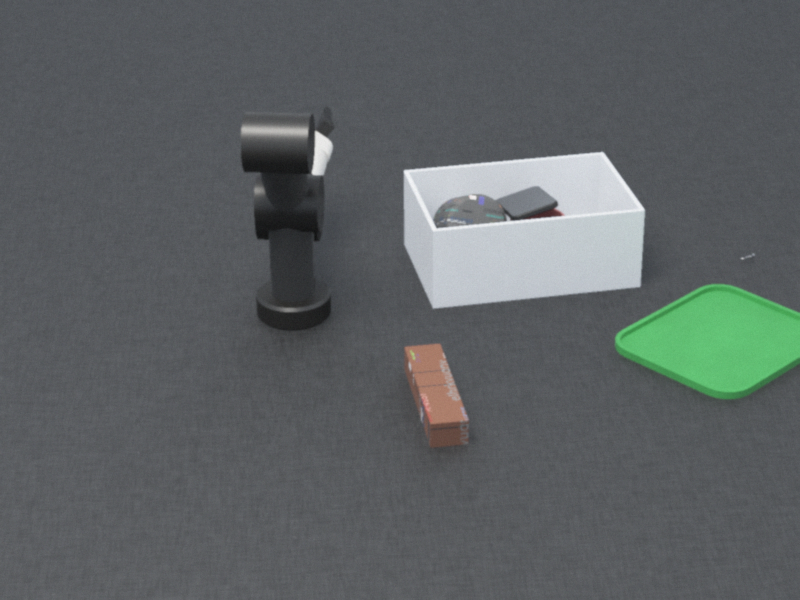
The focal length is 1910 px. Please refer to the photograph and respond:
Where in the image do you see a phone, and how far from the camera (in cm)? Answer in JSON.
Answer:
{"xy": [527, 203], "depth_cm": 269.3}

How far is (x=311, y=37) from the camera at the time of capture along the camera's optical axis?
358.1cm

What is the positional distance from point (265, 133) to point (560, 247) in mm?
481

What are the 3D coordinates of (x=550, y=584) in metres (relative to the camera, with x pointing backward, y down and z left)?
(-2.098, 0.313, -0.165)

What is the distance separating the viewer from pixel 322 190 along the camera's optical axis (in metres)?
2.567

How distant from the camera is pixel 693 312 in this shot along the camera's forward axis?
8.626 ft

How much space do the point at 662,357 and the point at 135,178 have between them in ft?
3.157

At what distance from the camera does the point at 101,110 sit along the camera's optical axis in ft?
10.764

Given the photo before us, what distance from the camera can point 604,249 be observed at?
8.735 feet

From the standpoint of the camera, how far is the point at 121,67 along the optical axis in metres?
3.455

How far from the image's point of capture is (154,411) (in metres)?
2.420

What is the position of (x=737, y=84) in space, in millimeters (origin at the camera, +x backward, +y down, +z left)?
(-3360, -379, -594)

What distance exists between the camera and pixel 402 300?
2.673m

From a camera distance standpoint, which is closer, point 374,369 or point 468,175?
point 374,369

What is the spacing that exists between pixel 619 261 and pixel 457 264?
0.768ft

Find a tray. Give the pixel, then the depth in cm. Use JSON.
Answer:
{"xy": [716, 341], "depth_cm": 255.8}

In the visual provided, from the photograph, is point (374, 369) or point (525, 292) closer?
point (374, 369)

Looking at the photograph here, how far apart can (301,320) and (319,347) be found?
0.054 m

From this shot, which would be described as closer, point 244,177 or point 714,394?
point 714,394
